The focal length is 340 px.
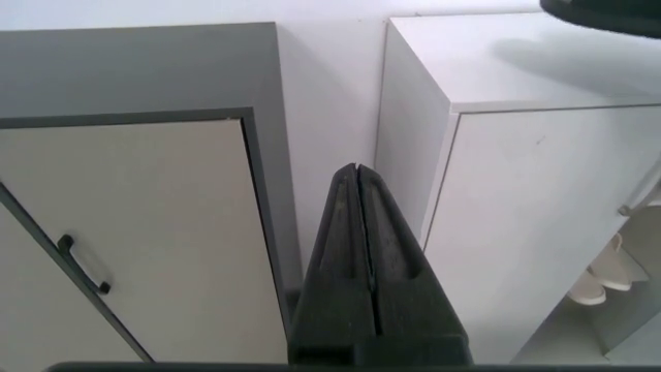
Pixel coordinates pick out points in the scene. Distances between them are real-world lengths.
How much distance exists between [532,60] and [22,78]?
507 millimetres

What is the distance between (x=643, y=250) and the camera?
580mm

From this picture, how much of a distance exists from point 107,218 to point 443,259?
0.373 m

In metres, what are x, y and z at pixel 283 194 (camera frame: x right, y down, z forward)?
(-0.066, 0.005, 0.472)

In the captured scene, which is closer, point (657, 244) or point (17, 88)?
point (17, 88)

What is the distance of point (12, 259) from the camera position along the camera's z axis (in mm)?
363

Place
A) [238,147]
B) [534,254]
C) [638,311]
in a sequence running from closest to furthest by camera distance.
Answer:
[238,147] → [534,254] → [638,311]

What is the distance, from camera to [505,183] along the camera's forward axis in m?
0.332

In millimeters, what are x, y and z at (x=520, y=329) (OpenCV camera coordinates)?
(307, 223, 540)

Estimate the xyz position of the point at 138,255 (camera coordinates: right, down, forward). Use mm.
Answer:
(-215, 72, 374)

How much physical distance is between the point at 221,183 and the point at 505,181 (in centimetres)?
27.6

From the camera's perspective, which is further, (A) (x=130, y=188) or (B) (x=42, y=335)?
(B) (x=42, y=335)

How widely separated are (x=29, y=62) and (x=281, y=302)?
40.0cm

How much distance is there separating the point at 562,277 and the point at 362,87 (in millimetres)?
391

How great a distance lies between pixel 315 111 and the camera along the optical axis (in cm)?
54.7

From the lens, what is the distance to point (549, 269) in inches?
17.10

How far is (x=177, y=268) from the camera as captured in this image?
0.394 m

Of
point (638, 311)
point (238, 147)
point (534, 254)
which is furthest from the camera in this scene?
point (638, 311)

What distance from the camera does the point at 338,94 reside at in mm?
531

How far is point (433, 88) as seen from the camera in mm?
310

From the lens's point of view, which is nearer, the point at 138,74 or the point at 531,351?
the point at 138,74

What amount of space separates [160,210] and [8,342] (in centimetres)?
38.0

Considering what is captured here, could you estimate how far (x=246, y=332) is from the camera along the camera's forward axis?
503 mm
